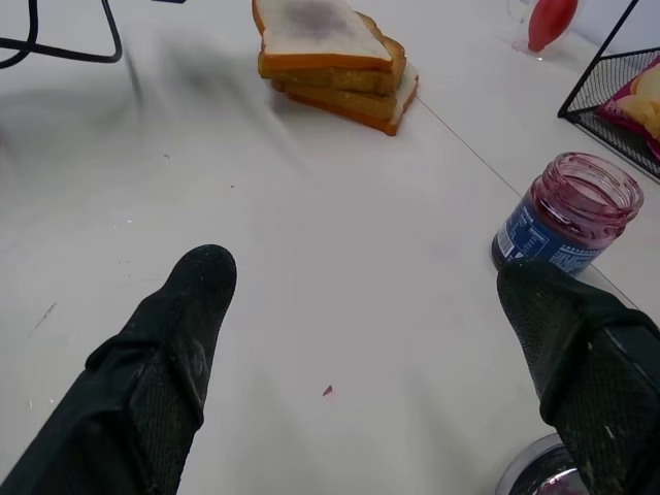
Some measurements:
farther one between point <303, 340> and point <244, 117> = point <244, 117>
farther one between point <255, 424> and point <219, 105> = point <219, 105>
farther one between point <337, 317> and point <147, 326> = point <337, 317>
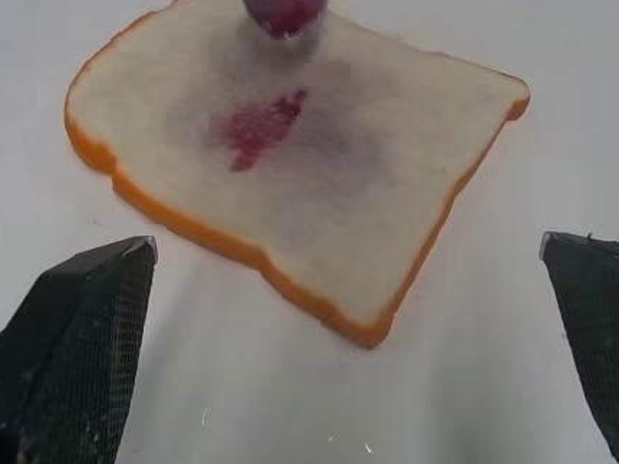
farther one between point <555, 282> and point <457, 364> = point <457, 364>
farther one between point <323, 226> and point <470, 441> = point <323, 226>
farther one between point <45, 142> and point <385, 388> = point <45, 142>
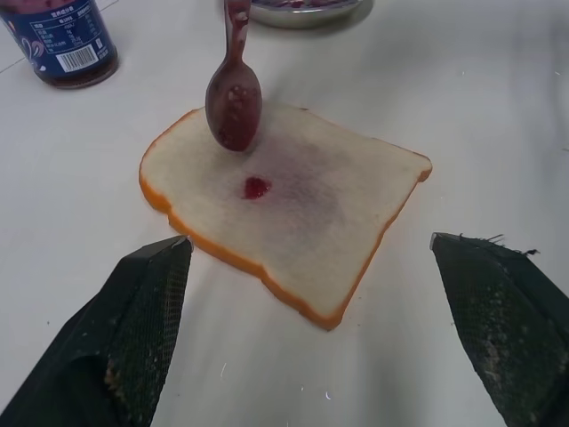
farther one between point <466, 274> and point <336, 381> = point <336, 381>
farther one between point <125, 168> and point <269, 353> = point <125, 168>
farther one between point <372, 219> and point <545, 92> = point <545, 92>
